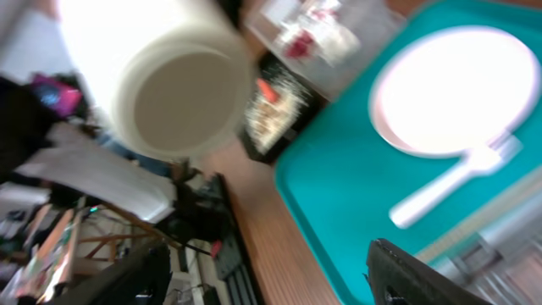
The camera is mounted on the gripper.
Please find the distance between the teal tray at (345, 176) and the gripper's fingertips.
14.3 in, roughly.
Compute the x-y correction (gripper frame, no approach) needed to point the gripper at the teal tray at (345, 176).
The gripper should go 4.7 in right and 5.8 in down.
